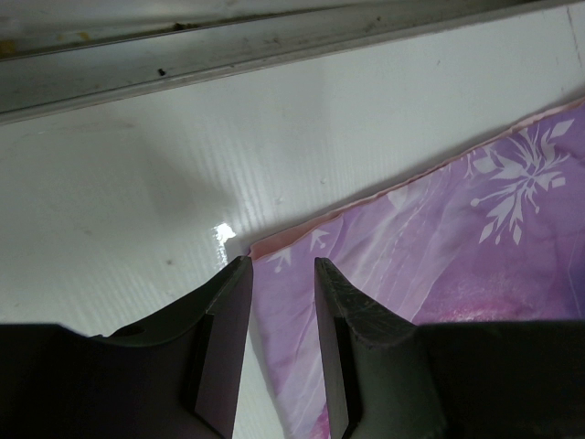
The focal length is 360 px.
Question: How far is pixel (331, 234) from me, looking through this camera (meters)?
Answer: around 0.205 m

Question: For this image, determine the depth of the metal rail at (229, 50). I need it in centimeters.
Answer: around 15.2 cm

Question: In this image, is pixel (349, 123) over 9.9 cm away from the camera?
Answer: yep

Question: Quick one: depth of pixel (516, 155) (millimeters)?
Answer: around 274 mm

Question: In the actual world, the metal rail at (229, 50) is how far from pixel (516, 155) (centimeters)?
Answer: around 23.5 cm

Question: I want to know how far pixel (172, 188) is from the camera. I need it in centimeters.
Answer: around 15.5 cm

